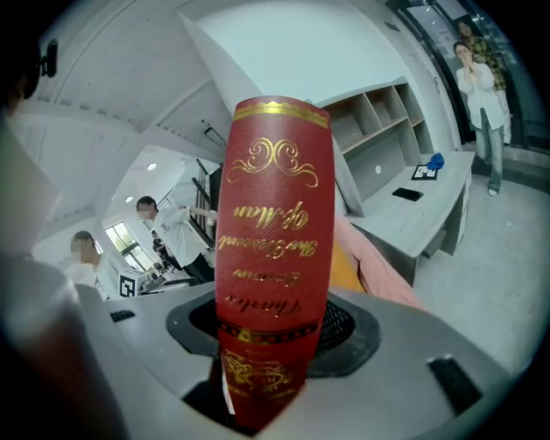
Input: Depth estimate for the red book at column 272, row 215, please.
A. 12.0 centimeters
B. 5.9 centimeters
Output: B. 5.9 centimeters
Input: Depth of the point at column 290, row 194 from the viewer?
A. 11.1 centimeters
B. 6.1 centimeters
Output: B. 6.1 centimeters
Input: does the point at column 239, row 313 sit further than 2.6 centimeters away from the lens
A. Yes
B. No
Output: A. Yes
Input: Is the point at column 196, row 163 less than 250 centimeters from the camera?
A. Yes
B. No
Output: B. No
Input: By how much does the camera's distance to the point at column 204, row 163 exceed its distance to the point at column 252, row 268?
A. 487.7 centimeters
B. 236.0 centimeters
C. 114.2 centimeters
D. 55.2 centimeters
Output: A. 487.7 centimeters
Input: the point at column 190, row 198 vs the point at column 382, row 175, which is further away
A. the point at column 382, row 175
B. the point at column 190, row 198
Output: B. the point at column 190, row 198
